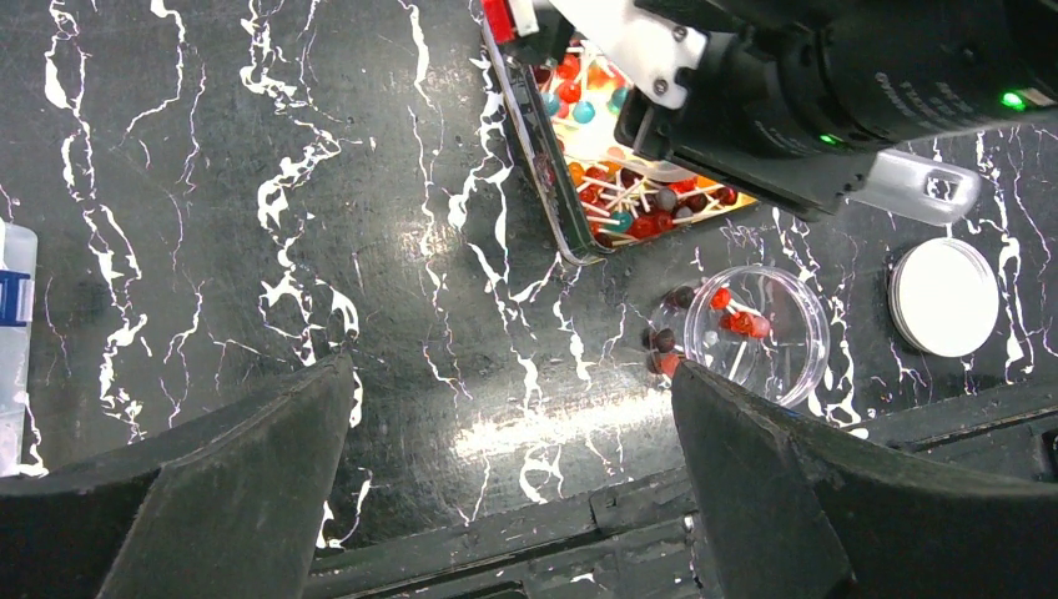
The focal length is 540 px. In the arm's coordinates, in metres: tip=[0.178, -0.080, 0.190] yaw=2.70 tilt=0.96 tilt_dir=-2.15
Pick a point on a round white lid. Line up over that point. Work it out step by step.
Round white lid: at (946, 292)
Spot straight below the gripper: (454, 353)
Offset right in the picture ≈ 0.354 m
Offset up in the picture ≈ 0.045 m
Picture right, in the arm's axes = (cos(yaw), sin(yaw)) = (cos(2.70), sin(2.70)) = (-0.904, 0.427)
Picture up, in the arm's axes = (-sin(yaw), cos(yaw)) = (-0.427, -0.904)
Move = offset right × picture right + offset up × picture up = 0.354 × (-0.904, 0.427) + 0.045 × (-0.427, -0.904) = (-0.339, 0.110) m
Target = tip + move = (0.178, -0.080) + (-0.339, 0.110) = (-0.161, 0.030) m
Distance to move = √((-0.339)² + 0.110²) = 0.356 m
Lined up before moving (within 0.02 m)? 0.356 ≥ 0.02, so no
